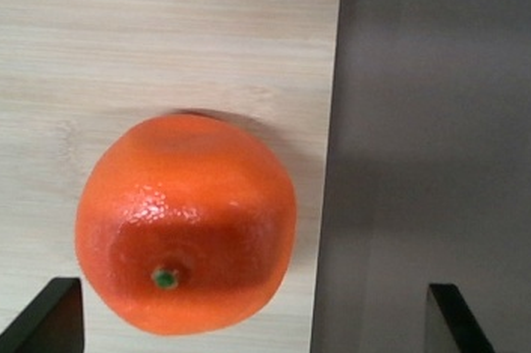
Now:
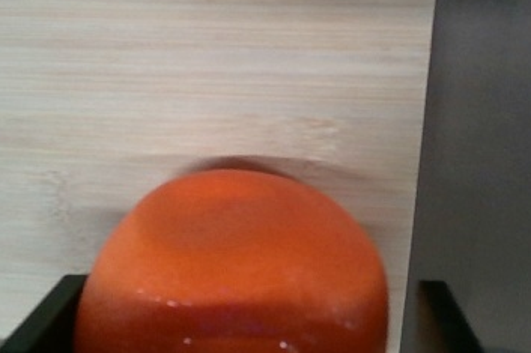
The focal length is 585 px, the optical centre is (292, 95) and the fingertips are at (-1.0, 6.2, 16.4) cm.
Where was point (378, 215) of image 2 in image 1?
[300, 160]
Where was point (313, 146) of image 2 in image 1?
[255, 107]
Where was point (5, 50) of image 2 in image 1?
[38, 29]
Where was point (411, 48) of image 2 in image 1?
[323, 39]
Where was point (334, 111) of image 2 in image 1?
[270, 82]
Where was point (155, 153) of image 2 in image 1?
[142, 109]
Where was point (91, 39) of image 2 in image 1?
[100, 24]
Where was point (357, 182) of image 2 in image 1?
[285, 135]
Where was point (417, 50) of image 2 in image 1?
[327, 40]
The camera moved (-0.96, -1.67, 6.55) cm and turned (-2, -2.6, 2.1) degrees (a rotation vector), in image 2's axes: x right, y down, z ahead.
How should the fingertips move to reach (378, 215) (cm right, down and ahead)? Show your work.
In image 1: (300, 160)
Lens distortion: small
With the camera's turn undone = (300, 160) rotated by (2, 2.6, -2.1) degrees = (329, 139)
Shift in y = 139 - 215 = -76 px
Pixels from centre = 139 - 95 = 44 px
Depth = (focal length * move down - pixels from centre * move ahead) / shift = (585 * (-1.67) - 44 * 6.55) / (-76) = (-976.95 - 288.2) / (-76) = -1265.15 / (-76) = 16.6 cm
Right of the camera = (x - centre x) * depth / focal length = (378 - 292) * 16.6 / 585 = 2.4 cm
Down from the camera = (y - centre y) * depth / focal length = (215 - 95) * 16.6 / 585 = 3.4 cm
From the fingertips = (right, down, depth) - fingertips = (2.4, 3.4, 16.6) - (-1.0, 6.2, 16.4) = (3.4, -2.8, 0.2) cm
Would closing now pinch that exact spot? no
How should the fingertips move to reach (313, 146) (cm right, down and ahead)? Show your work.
In image 1: (255, 107)
Lens distortion: small
With the camera's turn undone = (255, 107) rotated by (2, 2.6, -2.1) degrees = (282, 87)
Shift in y = 87 - 146 = -59 px
Pixels from centre = 87 - 95 = -8 px
Depth = (focal length * move down - pixels from centre * move ahead) / shift = (585 * (-1.67) - (-8) * 6.55) / (-59) = (-976.95 - (-52.4)) / (-59) = -924.55 / (-59) = 15.7 cm
Right of the camera = (x - centre x) * depth / focal length = (313 - 292) * 15.7 / 585 = 0.6 cm
Down from the camera = (y - centre y) * depth / focal length = (146 - 95) * 15.7 / 585 = 1.4 cm
From the fingertips = (right, down, depth) - fingertips = (0.6, 1.4, 15.7) - (-1.0, 6.2, 16.4) = (1.6, -4.8, -0.7) cm
Would closing now pinch that exact spot? no
